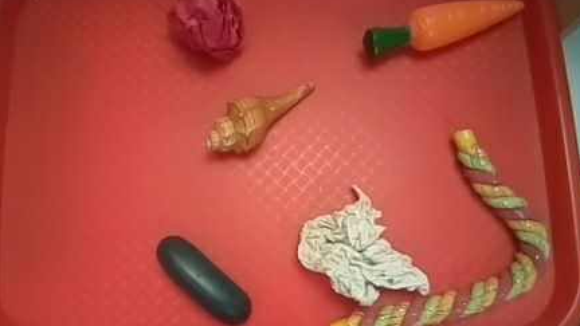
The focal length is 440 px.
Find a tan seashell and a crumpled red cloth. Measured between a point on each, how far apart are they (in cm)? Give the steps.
Tan seashell: pixel (255, 118), depth: about 27.7 cm
Crumpled red cloth: pixel (207, 16), depth: about 27.2 cm
Gap in the image plane: about 7.0 cm
Depth gap = 27.7 - 27.2 = 0.5 cm
Straight-line distance = sqrt(gap in the image plane^2 + depth gap^2) = sqrt(7.0^2 + 0.5^2) = 7.0 cm
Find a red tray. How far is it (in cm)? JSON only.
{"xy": [3, 179], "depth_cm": 29.1}
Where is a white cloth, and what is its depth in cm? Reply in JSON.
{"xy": [355, 252], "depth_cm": 26.4}
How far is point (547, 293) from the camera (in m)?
0.281
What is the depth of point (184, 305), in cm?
28.4
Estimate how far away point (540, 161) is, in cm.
29.6
